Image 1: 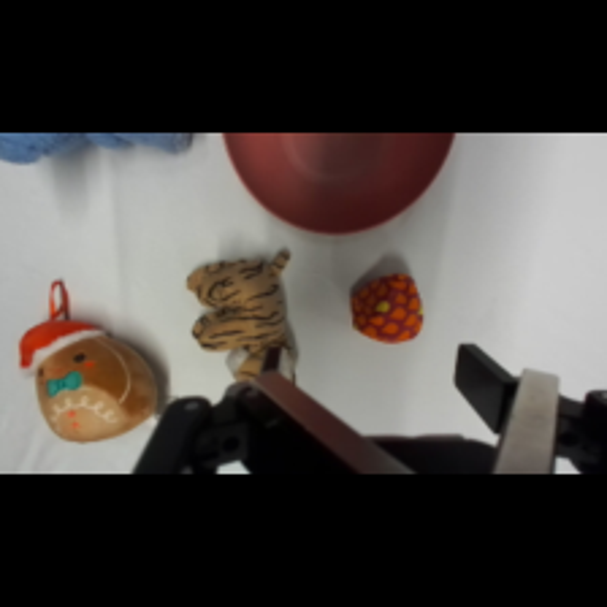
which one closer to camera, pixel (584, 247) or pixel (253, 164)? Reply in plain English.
Pixel (253, 164), by the look of it.

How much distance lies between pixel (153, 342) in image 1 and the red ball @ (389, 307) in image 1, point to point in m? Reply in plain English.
approx 0.243 metres

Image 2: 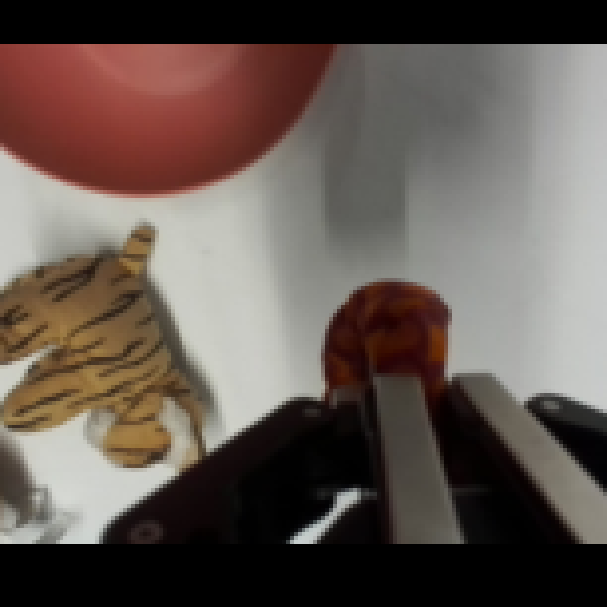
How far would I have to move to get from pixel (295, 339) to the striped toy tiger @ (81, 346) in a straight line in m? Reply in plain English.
0.115 metres or so.

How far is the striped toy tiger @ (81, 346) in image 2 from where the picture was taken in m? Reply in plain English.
I'd say 0.230 metres.

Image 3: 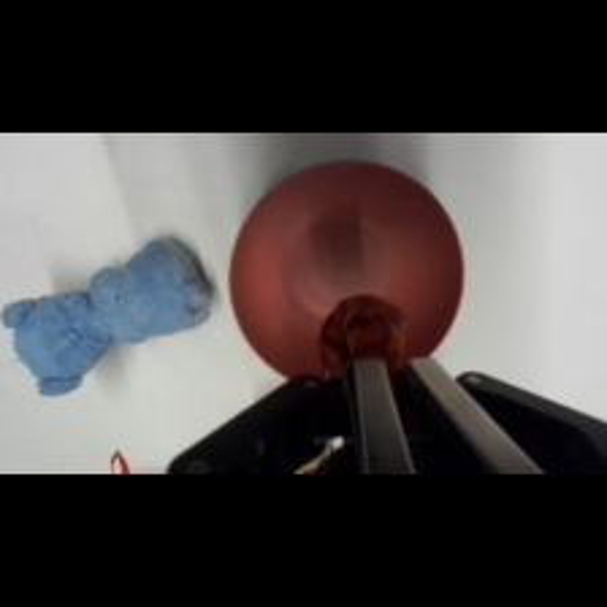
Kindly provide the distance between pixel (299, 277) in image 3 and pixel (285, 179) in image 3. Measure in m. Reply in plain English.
I'd say 0.088 metres.

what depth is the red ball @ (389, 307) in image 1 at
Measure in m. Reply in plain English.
Approximately 0.284 metres.

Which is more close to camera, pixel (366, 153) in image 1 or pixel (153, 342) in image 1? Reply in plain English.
Looks like pixel (366, 153) in image 1.

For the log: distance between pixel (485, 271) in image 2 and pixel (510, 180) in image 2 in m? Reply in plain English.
Straight line: 0.050 metres.

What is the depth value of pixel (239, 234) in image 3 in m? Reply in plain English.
I'd estimate 0.241 metres.

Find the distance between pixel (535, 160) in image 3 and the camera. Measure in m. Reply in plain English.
It's about 0.271 metres away.

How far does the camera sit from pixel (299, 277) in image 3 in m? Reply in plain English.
Depth: 0.296 metres.

